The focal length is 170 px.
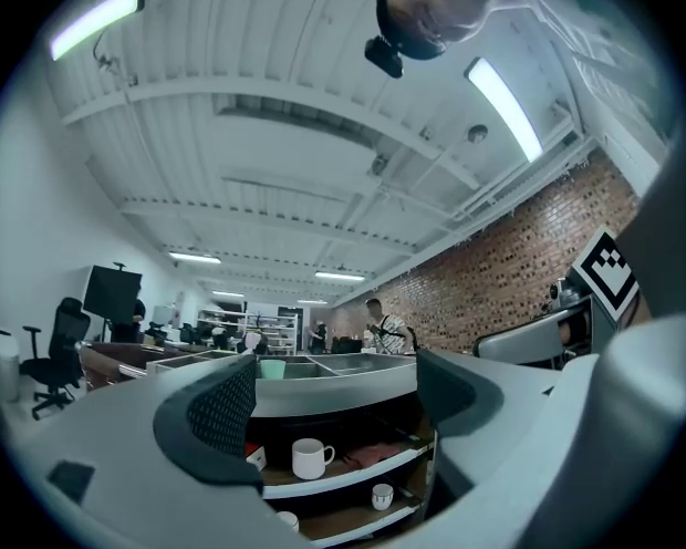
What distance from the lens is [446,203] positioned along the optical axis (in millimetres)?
2211

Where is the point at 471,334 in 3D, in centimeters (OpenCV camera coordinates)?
(196.7, 93.3, 211.1)

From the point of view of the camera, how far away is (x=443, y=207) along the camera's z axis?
2302mm

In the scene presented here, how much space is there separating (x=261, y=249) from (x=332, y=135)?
10.077 feet

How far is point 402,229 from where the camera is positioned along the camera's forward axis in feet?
9.735

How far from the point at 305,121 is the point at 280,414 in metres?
1.836

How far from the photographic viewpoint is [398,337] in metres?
1.746

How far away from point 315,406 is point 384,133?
1.861m

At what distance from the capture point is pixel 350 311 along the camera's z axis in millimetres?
5813

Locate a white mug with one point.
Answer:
(310,458)

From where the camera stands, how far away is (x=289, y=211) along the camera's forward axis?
2.433m

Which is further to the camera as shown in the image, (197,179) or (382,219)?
(382,219)

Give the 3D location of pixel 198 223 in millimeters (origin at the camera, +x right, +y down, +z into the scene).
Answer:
(-2707, -953, 2468)

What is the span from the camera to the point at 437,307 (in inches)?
111.49

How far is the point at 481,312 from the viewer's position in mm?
2017

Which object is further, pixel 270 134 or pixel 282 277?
pixel 282 277

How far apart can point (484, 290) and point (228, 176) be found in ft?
11.733

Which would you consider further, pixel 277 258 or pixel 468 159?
pixel 277 258
